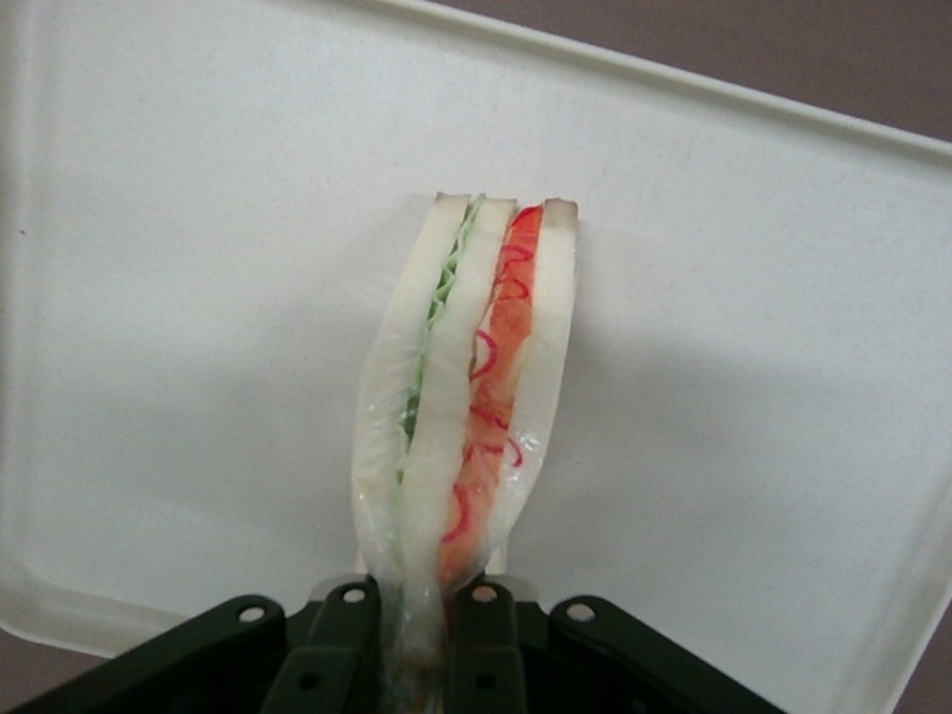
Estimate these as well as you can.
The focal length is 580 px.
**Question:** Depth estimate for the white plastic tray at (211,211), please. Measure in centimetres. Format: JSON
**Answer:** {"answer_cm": 20.1}

